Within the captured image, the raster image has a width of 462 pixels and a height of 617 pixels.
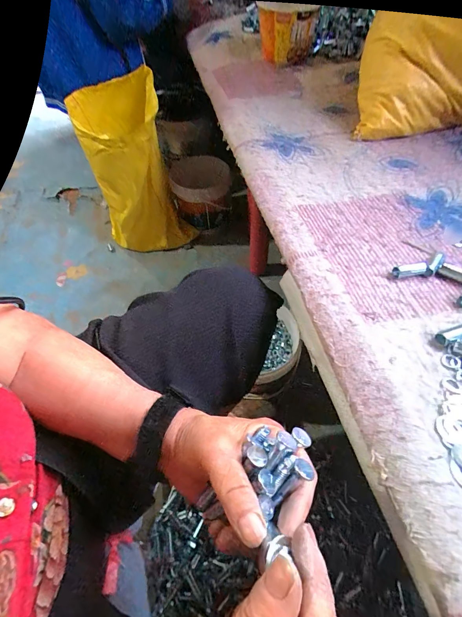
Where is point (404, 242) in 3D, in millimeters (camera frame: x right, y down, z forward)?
(208, -79, 372)

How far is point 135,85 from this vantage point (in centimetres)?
85.7

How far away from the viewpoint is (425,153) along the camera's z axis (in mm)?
471

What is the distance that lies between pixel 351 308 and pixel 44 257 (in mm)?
1123

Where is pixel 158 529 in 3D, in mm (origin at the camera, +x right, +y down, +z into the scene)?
(-138, 416, 584)

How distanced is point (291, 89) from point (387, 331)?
626 millimetres

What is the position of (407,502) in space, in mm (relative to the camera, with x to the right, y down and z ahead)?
(123, 135, 215)

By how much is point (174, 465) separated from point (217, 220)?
0.944 m

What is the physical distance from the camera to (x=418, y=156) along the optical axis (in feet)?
1.540

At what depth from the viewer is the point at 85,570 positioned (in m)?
0.325

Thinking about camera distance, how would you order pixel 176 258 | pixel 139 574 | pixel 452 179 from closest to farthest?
pixel 139 574, pixel 452 179, pixel 176 258

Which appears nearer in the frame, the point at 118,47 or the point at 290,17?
the point at 290,17

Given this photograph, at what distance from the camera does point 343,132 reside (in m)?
0.532

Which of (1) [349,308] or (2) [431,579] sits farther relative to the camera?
(1) [349,308]

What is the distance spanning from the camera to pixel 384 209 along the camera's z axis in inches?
16.18

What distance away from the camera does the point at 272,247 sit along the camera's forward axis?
39.55 inches

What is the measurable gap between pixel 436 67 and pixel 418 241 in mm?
223

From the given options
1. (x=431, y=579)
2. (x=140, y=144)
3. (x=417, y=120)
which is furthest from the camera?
(x=140, y=144)

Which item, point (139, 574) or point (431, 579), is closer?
point (431, 579)

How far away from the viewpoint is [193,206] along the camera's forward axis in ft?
3.446

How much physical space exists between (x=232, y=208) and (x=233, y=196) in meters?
0.038

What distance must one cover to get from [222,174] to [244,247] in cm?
25.0

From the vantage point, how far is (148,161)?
34.86 inches
